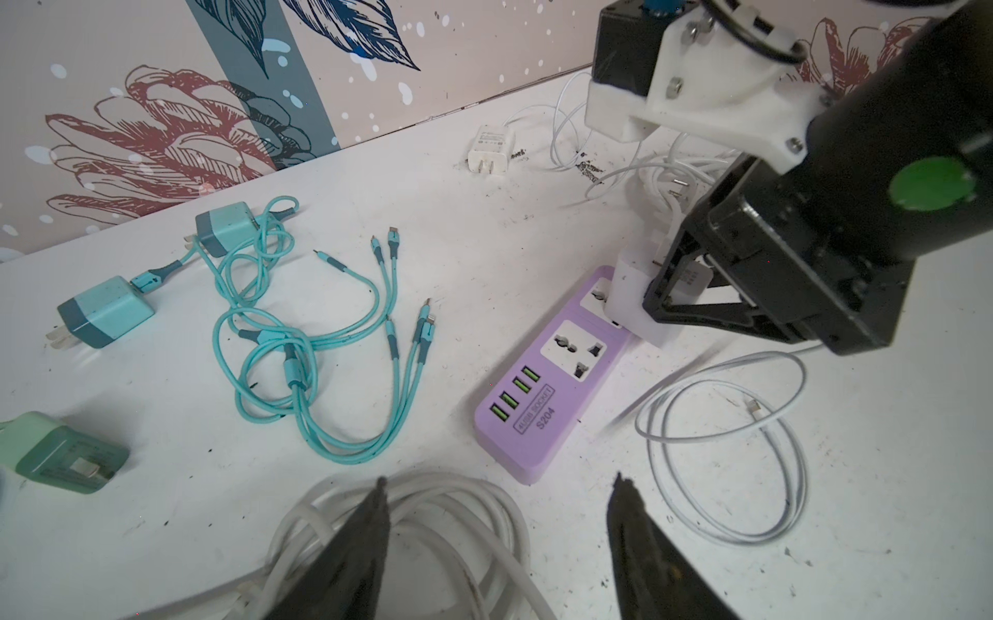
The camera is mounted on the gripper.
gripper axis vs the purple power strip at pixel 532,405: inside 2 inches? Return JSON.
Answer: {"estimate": false}
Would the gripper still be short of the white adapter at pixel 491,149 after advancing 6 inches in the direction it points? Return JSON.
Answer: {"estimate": true}
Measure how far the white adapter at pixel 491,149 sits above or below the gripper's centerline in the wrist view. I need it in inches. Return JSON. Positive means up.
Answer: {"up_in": 2.2}
